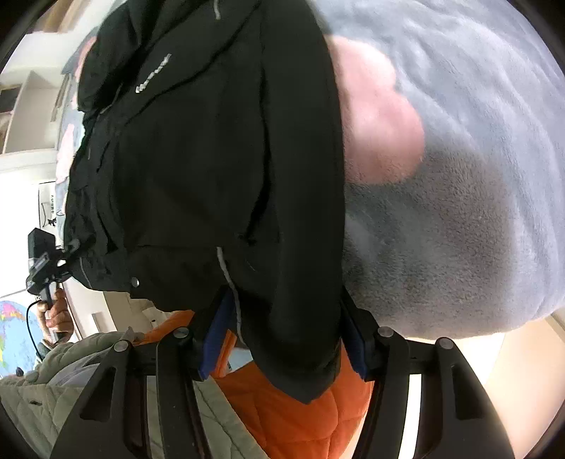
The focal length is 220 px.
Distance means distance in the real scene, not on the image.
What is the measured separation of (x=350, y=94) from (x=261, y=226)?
8.1cm

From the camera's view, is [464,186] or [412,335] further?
[412,335]

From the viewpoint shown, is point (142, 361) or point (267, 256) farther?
point (267, 256)

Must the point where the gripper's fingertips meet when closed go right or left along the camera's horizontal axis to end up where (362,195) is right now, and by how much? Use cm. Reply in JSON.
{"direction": "right", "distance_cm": 3.8}

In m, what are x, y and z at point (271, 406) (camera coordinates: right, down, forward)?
(-0.013, 0.201, 0.194)

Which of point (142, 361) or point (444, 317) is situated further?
point (444, 317)

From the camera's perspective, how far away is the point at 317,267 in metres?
0.08

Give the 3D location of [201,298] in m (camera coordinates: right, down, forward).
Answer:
(-0.063, 0.050, 0.155)

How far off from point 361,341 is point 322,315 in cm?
2.2

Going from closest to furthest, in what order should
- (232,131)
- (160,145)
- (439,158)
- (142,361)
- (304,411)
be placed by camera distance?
(142,361), (439,158), (232,131), (160,145), (304,411)

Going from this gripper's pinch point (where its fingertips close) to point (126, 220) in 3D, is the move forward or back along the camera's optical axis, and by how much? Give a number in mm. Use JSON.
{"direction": "forward", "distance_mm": 52}

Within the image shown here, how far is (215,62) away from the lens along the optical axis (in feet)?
0.37

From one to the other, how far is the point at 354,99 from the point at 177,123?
4.97 inches

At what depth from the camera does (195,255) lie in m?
0.14

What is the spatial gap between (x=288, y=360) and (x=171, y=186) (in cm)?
13.6

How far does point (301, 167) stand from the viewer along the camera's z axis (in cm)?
7.9

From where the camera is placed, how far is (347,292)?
96 mm

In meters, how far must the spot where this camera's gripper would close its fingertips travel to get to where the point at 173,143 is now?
0.13

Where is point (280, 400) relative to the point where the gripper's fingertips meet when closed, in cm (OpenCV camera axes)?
(-0.3, 16.2, 7.4)

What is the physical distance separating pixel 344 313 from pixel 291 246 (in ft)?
0.12

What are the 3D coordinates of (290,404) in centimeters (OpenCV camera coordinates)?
(1.0, 20.3, 19.9)

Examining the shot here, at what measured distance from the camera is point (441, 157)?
7.5 cm

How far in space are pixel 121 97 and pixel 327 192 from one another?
311 mm

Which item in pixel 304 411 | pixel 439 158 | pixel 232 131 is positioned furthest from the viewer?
pixel 304 411

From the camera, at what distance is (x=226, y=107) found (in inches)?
4.41

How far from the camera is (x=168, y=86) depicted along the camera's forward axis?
13.5 cm

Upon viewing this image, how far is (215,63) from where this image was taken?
11.2 cm
